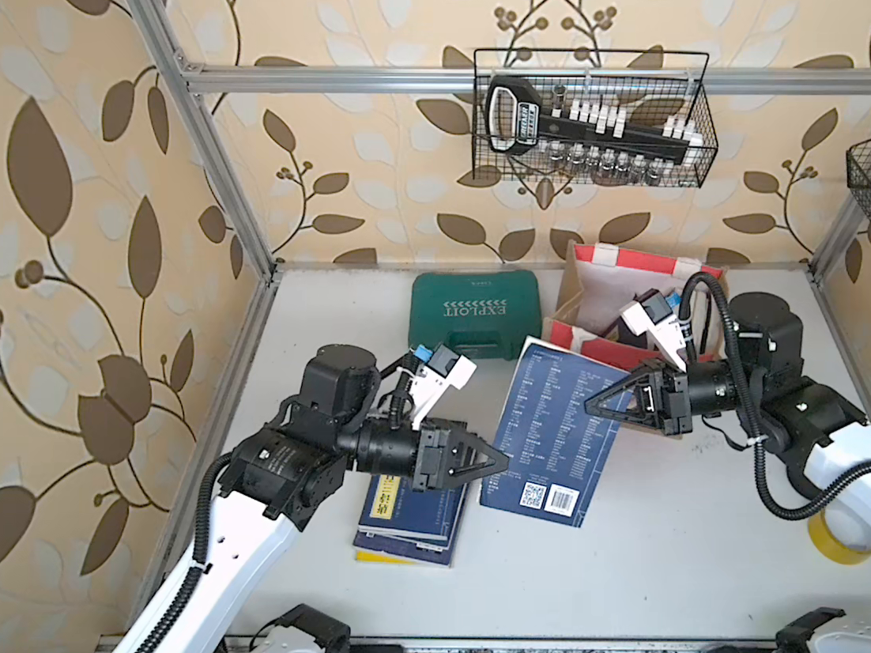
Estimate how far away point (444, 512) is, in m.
0.83
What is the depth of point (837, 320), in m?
1.18
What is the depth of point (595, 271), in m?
0.94
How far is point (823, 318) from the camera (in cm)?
113.2
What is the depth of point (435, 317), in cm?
107.8
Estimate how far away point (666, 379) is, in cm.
60.4
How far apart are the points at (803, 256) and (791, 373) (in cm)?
76.2
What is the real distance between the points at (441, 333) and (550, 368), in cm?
46.8
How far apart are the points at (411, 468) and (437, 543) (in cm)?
30.6
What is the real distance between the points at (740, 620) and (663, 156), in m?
0.66
